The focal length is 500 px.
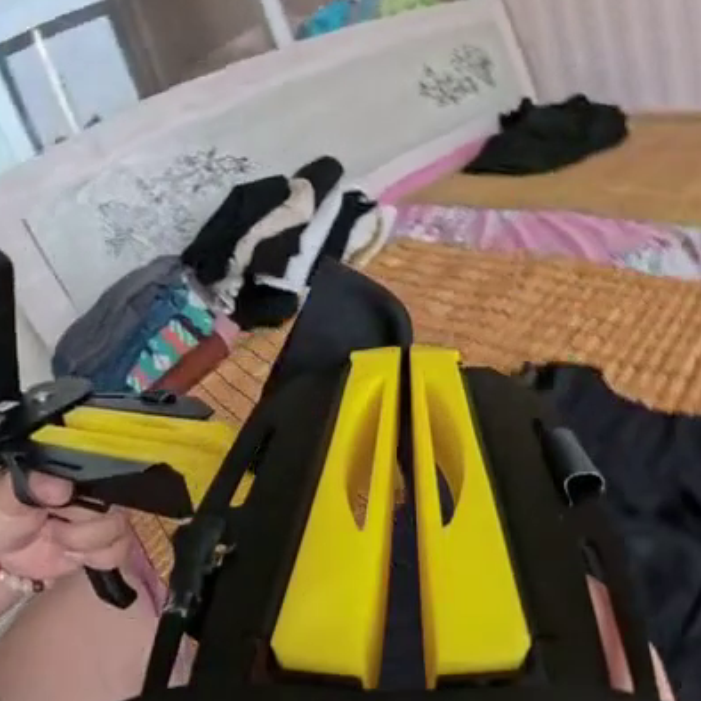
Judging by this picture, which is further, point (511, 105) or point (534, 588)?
point (511, 105)

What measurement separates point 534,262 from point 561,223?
179 millimetres

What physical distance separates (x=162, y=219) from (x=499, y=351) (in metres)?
0.86

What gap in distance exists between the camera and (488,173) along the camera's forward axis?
4.453ft

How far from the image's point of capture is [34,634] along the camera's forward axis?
437mm

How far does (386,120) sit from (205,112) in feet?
1.80

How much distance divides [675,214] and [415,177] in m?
0.81

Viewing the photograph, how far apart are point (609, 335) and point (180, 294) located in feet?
2.38

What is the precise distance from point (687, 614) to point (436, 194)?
4.039ft

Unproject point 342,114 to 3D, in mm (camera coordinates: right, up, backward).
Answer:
(-32, 666, -1329)

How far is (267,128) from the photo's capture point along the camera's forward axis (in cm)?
122.9

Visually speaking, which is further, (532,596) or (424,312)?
(424,312)

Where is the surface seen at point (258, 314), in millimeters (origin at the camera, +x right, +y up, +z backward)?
(-193, 76, -1041)

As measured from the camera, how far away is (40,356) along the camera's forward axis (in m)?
1.07

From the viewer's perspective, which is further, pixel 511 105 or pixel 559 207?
pixel 511 105

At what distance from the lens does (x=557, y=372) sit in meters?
0.59

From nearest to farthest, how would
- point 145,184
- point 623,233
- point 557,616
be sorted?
1. point 557,616
2. point 623,233
3. point 145,184

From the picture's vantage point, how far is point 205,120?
1.14m

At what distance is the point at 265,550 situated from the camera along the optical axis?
0.07m

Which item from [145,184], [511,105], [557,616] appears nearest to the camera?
[557,616]

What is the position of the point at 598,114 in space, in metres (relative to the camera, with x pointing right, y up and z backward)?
(0.765, 0.744, -1.339)

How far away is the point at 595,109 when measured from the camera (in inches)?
53.84

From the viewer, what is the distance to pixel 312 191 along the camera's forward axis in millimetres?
1000
